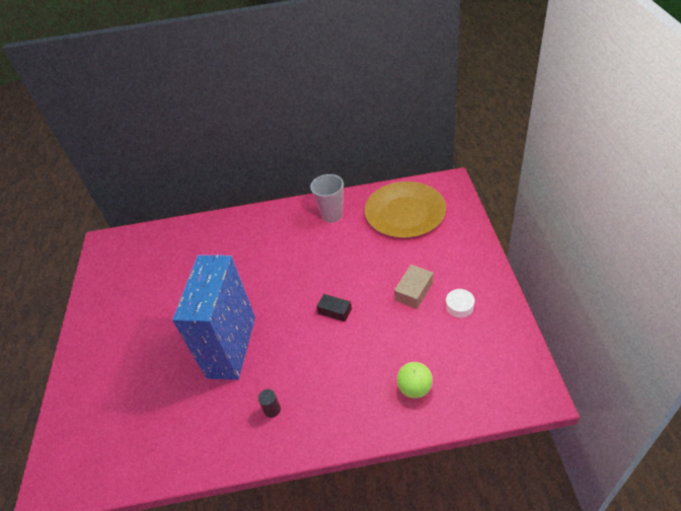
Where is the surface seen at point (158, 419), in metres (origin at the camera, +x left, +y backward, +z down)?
(0.338, -1.043, 0.305)

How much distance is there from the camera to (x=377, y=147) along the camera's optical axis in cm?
151.8

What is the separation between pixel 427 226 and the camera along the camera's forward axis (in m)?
1.28

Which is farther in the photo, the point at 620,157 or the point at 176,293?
the point at 176,293

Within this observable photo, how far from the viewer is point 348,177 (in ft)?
5.20

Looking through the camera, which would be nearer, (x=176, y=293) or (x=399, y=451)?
(x=399, y=451)

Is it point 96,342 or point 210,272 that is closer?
point 210,272

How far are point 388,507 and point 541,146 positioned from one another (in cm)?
105.3

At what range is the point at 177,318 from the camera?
37.18 inches

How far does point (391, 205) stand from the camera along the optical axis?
1355 mm

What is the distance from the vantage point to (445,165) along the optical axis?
1596 millimetres

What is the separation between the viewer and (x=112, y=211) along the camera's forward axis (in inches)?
61.59

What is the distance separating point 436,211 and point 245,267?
18.43 inches

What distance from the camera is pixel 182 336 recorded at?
0.98 meters

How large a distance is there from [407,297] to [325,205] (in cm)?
31.4

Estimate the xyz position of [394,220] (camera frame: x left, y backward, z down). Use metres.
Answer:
(-0.131, -1.318, -0.084)

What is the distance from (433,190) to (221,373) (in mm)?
666
